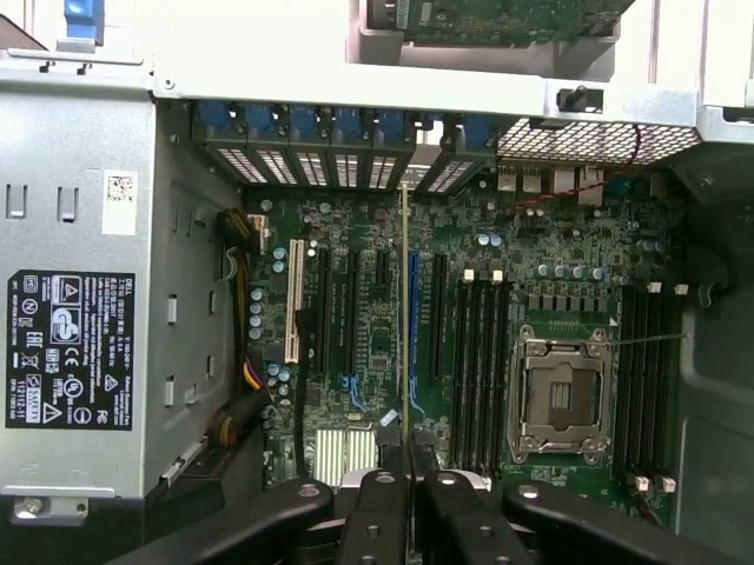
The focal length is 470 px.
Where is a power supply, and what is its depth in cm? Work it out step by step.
Position in the image: (71, 352)
Endpoints: (118, 87), (118, 511)
Span in pixels = 511 − 87 = 424 px
Real span ≈ 17.2 cm
Distance = focal length × real span / span in pixels = 470 × 17.2 / 424 = 19.1 cm
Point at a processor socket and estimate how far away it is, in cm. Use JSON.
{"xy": [559, 394], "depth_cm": 34.3}
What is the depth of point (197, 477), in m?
0.222
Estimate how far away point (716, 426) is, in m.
0.314
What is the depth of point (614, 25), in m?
0.306
